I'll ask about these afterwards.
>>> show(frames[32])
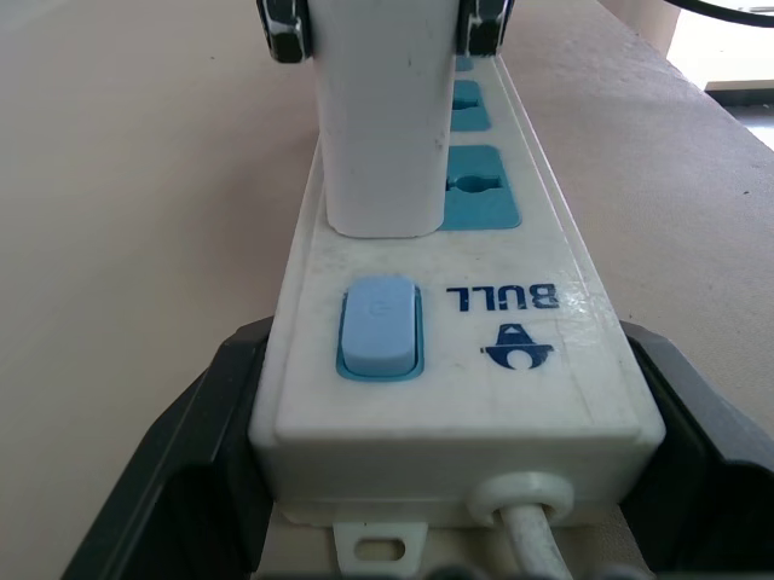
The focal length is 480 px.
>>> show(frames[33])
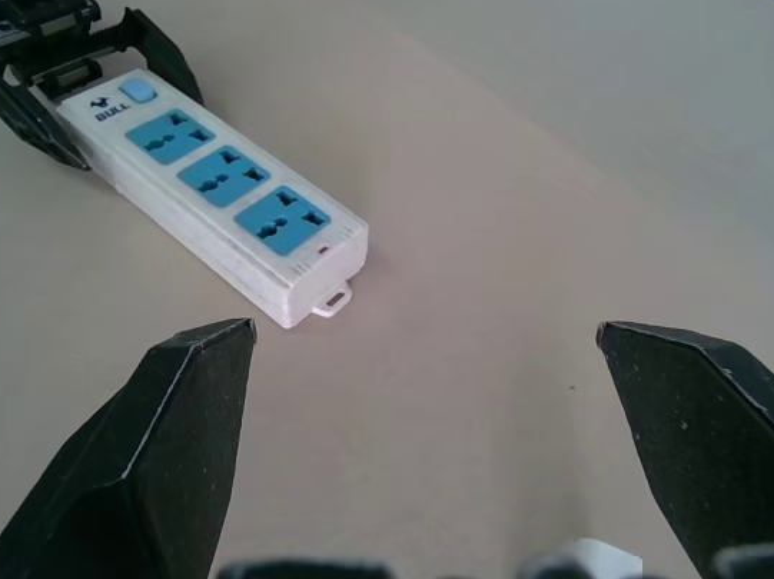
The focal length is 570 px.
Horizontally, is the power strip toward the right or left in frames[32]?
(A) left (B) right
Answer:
B
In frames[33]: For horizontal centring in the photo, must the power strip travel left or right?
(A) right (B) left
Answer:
A
